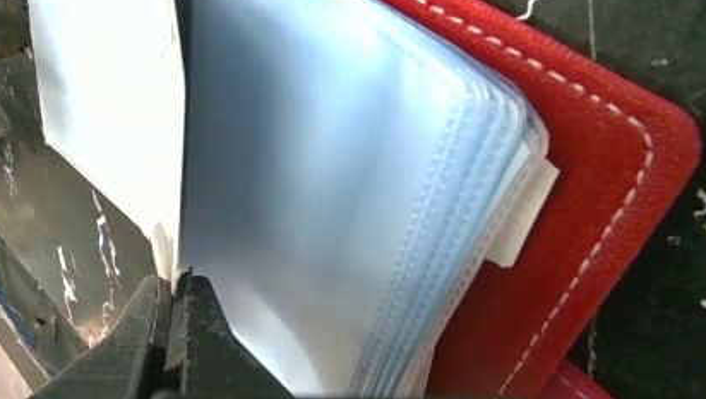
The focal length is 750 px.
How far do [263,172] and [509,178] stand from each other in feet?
0.17

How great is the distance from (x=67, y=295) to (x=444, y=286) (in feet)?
0.71

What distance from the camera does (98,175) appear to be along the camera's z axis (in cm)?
17.9

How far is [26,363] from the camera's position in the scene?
1.270 ft

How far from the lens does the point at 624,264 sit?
9.8 centimetres

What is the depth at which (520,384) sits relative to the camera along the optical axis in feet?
0.38

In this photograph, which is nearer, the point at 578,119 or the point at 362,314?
the point at 578,119

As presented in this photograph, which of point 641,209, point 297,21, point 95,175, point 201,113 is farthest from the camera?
point 95,175

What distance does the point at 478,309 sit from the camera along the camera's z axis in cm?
11.5

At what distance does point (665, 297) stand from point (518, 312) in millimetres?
19

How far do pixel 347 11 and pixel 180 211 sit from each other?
6.4 centimetres

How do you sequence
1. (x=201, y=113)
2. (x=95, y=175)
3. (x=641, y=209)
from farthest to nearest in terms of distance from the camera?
(x=95, y=175)
(x=201, y=113)
(x=641, y=209)

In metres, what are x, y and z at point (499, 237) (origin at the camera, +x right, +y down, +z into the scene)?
(0.019, 0.005, 0.106)

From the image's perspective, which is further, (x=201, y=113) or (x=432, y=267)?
(x=201, y=113)

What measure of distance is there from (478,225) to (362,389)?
0.146ft

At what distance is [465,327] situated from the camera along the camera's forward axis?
11.9cm

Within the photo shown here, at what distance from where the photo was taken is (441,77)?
101mm

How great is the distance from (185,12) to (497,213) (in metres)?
0.07

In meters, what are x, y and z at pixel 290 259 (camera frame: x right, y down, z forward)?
(-0.012, 0.011, 0.137)

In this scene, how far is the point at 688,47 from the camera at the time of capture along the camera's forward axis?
8.6cm

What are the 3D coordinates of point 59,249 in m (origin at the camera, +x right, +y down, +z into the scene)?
(-0.112, 0.019, 0.269)

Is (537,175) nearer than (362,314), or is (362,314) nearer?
(537,175)

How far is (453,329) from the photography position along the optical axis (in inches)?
4.74
